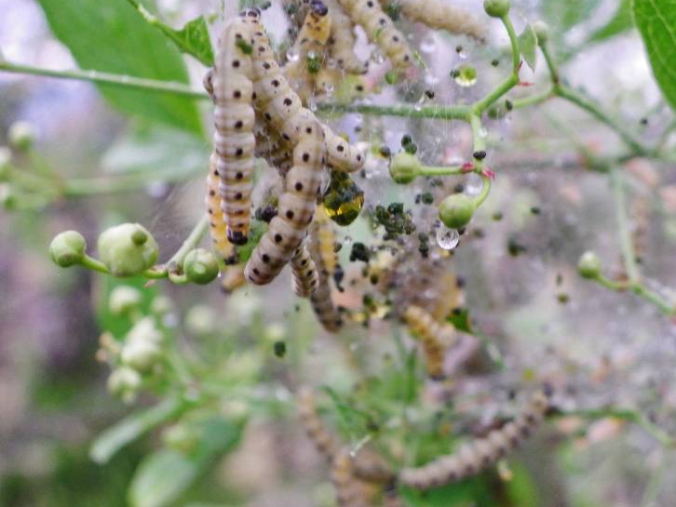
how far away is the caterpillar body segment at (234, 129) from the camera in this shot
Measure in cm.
That's 7.7 centimetres.
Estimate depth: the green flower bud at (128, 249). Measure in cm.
About 8.3 centimetres from the camera.
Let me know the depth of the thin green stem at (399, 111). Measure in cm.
It's about 9.2 centimetres away.
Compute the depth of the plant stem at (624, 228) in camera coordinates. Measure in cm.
That's 10.8 centimetres.
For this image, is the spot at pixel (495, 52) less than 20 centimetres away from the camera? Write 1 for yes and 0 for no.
1
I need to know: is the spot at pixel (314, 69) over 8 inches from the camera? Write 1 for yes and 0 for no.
0
